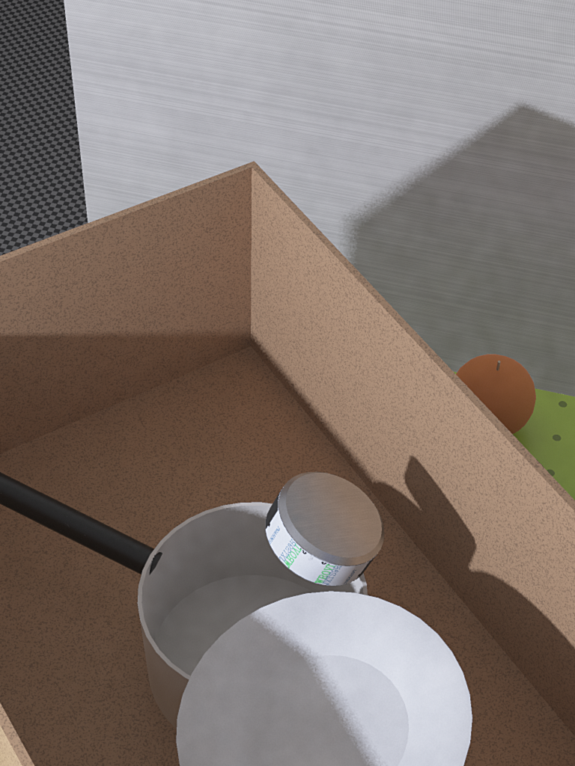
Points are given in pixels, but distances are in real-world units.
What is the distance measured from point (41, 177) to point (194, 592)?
1.978 meters

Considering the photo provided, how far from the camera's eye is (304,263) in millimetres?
1170

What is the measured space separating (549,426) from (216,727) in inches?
18.80

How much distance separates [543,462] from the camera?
126.2cm

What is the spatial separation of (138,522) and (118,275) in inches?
8.28

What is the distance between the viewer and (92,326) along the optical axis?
1208 millimetres

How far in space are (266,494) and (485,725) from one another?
0.278 metres

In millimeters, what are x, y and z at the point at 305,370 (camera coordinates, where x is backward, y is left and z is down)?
(-1256, -16, -11)

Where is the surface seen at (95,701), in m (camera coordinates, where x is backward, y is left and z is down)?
(-1.088, 0.148, 0.245)

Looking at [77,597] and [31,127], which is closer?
[77,597]

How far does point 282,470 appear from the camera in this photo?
49.03 inches

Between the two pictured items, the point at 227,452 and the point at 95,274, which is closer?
the point at 95,274

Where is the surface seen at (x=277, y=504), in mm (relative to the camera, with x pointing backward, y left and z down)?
(-1034, 7, 89)

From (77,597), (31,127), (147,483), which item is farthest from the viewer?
(31,127)

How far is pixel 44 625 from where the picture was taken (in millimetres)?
1133

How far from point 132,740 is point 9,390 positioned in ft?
1.051

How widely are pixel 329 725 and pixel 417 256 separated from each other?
81.2 centimetres

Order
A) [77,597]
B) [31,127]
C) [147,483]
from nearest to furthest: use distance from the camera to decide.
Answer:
[77,597]
[147,483]
[31,127]

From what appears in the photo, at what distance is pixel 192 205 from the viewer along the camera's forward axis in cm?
117.8

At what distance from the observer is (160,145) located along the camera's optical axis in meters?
1.647

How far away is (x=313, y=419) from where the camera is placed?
128.3cm

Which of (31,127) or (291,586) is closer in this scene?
(291,586)

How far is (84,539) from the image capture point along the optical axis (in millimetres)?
1071
